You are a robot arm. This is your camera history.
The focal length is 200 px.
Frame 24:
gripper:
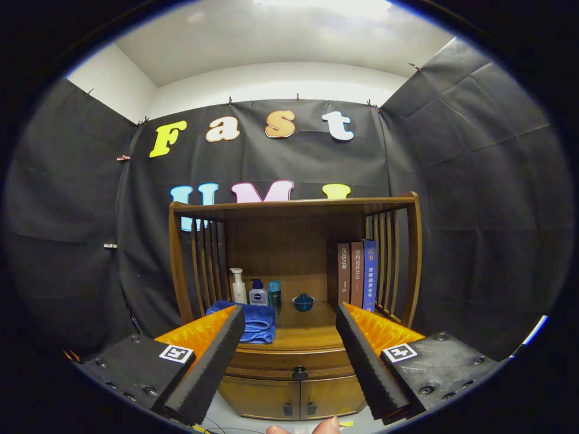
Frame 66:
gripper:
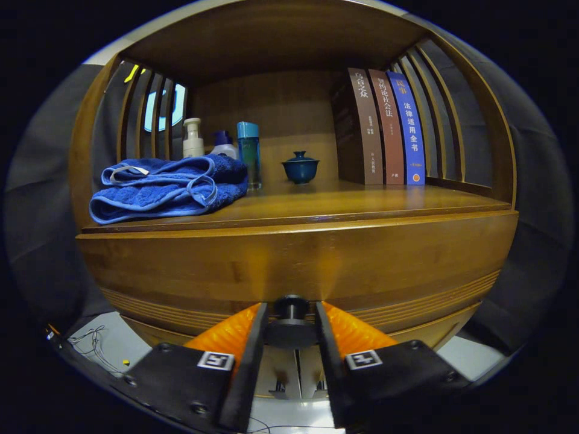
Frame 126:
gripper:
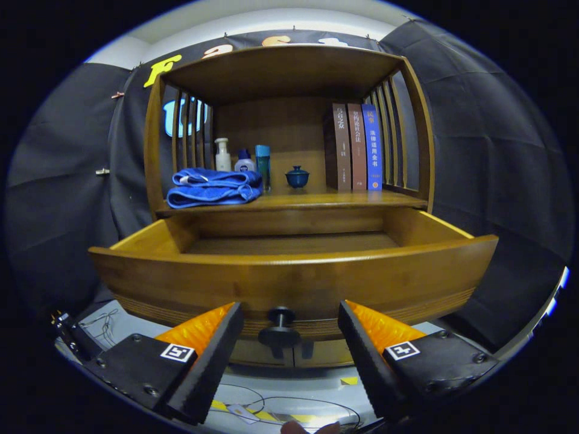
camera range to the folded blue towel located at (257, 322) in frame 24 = 41 centimeters.
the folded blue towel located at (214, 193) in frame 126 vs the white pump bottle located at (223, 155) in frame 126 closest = The folded blue towel.
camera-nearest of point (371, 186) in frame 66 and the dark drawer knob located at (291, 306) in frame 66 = The dark drawer knob located at (291, 306) in frame 66.
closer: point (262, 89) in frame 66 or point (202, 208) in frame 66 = Point (202, 208) in frame 66.
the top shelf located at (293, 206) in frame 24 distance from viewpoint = 40 centimeters.
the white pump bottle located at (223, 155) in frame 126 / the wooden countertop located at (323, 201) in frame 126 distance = 34 centimeters.
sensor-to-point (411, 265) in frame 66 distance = 12 centimeters.
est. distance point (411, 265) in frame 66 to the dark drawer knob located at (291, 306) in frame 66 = 9 centimeters.
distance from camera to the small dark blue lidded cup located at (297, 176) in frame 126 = 53 centimeters.
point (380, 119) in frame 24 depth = 116 centimeters.
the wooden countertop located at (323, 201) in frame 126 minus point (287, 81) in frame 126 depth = -9 centimeters.
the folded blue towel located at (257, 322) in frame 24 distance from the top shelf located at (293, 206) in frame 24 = 33 centimeters.
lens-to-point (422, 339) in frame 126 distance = 6 centimeters.
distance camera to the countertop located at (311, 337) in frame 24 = 40 centimeters.
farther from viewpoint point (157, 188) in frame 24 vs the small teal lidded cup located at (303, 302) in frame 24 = Point (157, 188) in frame 24.
